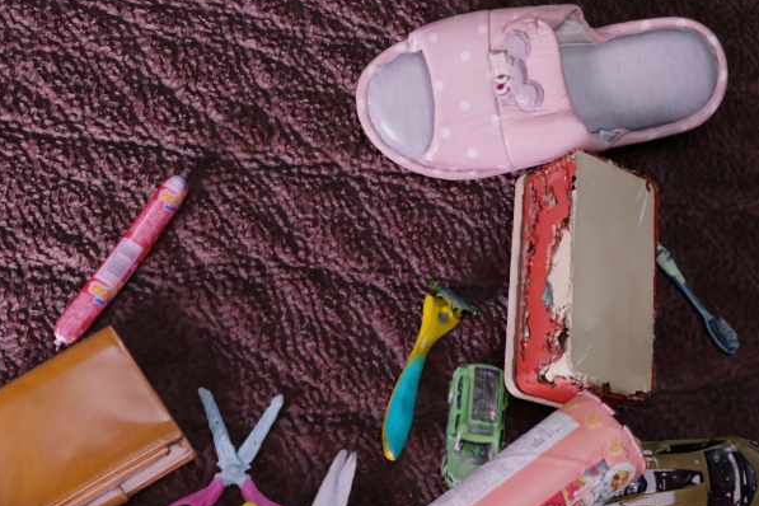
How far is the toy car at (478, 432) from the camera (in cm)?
80.1
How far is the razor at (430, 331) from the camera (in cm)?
80.4
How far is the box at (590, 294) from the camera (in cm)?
80.2
